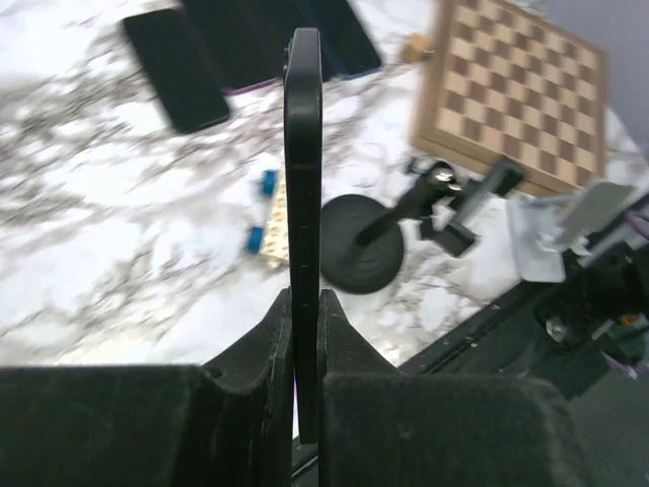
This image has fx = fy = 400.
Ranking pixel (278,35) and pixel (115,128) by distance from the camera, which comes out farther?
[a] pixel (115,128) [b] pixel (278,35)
[b]
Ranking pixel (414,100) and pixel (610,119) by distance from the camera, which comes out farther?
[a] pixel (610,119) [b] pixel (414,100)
[a]
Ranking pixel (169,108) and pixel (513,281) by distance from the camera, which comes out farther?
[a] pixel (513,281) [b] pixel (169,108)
[a]
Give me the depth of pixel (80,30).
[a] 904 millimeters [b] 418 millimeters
[b]
